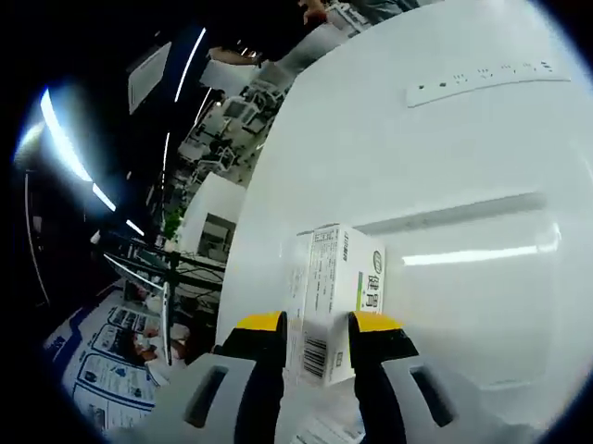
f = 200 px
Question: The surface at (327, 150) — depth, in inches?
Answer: ~11.2 inches

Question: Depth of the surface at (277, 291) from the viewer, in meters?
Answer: ~0.267 meters

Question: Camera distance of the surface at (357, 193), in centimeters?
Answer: ~21.5 centimeters

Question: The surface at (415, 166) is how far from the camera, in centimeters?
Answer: ~16.9 centimeters

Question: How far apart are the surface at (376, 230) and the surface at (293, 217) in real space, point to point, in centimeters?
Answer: ~14.5 centimeters

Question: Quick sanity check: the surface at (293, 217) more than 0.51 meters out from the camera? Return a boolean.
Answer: false

